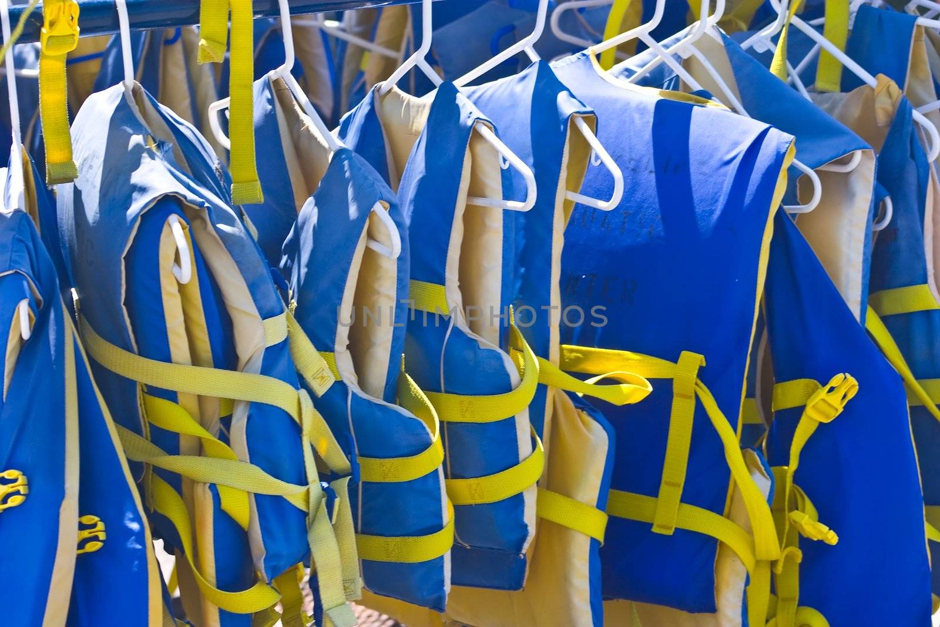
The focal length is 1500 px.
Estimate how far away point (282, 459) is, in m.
1.346
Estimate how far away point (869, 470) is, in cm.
163.9
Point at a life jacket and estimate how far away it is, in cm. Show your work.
Position in the image: (358, 344)
Opposite edges: (279, 81), (430, 603)
Span in the image = √((430 - 279)² + (603 - 81)²) = 543 px
Real span ≈ 53.0 cm
Depth = focal length · real span / span in the image = 1500 · 53.0 / 543 = 146.4 cm
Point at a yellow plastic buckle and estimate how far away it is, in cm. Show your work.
Position in the image: (831, 398)
Opposite edges: (811, 418), (853, 378)
Span in the image = √((853 - 811)² + (418 - 378)²) = 58 px
Real span ≈ 6.4 cm
Depth = focal length · real span / span in the image = 1500 · 6.4 / 58 = 165.5 cm
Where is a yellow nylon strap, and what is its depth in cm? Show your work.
Position in the image: (218, 388)
Opposite edges: (83, 338), (348, 460)
Span in the image = √((348 - 83)² + (460 - 338)²) = 292 px
Real span ≈ 26.0 cm
Depth = focal length · real span / span in the image = 1500 · 26.0 / 292 = 133.6 cm
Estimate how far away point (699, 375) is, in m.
1.617
